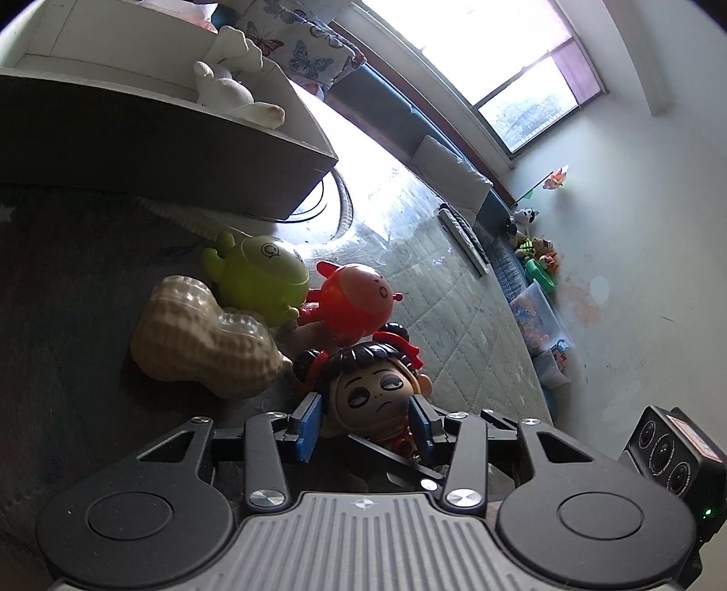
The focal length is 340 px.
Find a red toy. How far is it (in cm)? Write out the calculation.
Pixel: (354, 298)
Endpoints: (332, 332), (367, 266)
Size in the image = √((367 - 332)² + (332 - 266)²) = 75 px
Actual size ≈ 4.8 cm
Distance = focal length × actual size / size in the image = 340 × 4.8 / 75 = 21.8 cm
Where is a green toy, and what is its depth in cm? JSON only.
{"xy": [261, 276], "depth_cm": 15.5}
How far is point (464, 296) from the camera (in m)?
0.494
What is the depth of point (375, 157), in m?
0.570
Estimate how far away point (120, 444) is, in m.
0.105
